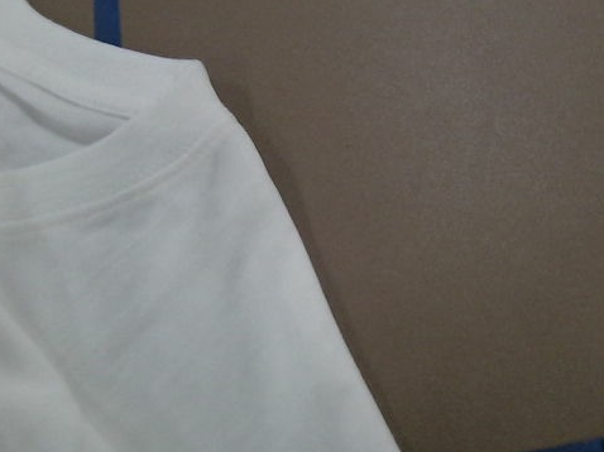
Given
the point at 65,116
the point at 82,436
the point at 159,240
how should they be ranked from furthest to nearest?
1. the point at 65,116
2. the point at 159,240
3. the point at 82,436

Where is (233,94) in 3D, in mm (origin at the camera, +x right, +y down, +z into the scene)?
(-24, -47, 210)

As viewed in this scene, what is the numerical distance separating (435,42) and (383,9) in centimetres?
2.4

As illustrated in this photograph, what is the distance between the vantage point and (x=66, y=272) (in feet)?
0.614

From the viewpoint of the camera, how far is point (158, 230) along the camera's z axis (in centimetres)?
18.8

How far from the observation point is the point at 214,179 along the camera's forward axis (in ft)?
0.625

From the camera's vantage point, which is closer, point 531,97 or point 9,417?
point 9,417

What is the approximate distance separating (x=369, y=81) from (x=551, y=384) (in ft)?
0.377

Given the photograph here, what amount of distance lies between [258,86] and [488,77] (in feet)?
0.265

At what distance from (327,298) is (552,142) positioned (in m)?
0.090

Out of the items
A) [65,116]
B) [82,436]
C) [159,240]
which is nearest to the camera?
[82,436]

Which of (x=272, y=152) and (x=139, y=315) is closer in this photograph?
(x=139, y=315)

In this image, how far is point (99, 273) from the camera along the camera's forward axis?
186mm

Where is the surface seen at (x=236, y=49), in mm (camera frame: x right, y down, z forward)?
(-24, -65, 217)

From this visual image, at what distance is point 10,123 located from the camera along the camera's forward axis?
0.707 ft

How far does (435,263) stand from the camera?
17.7cm

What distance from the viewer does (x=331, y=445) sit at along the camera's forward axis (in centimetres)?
15.7

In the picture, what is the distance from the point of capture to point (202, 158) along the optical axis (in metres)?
0.192

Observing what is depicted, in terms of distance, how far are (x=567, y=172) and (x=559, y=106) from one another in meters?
0.025

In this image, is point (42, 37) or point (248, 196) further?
point (42, 37)

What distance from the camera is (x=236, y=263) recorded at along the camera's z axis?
181mm

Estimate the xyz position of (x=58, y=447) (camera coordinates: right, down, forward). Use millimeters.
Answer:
(-67, 61, 164)

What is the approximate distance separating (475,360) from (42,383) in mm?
125
